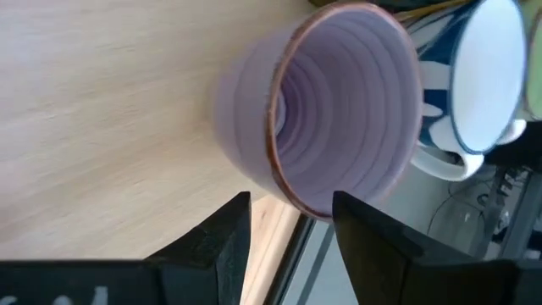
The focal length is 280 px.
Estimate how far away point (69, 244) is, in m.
0.16
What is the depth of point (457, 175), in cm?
18.9
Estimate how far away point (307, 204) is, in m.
0.11
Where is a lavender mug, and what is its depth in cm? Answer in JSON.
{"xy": [318, 98], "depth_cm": 16.5}
